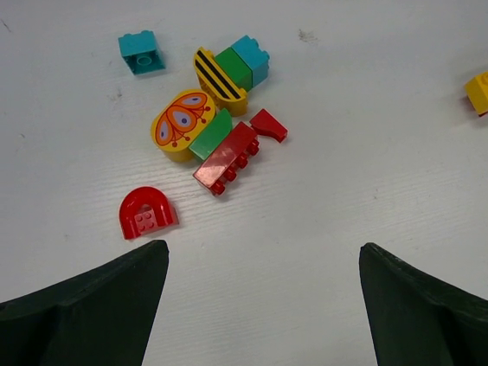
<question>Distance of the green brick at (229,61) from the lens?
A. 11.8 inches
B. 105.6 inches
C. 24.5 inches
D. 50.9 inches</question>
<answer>A</answer>
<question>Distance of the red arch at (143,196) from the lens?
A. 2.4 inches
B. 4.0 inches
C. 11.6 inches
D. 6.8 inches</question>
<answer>C</answer>
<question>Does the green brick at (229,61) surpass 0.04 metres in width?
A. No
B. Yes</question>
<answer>A</answer>
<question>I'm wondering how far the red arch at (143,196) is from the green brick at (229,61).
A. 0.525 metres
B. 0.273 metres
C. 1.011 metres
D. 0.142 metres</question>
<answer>D</answer>
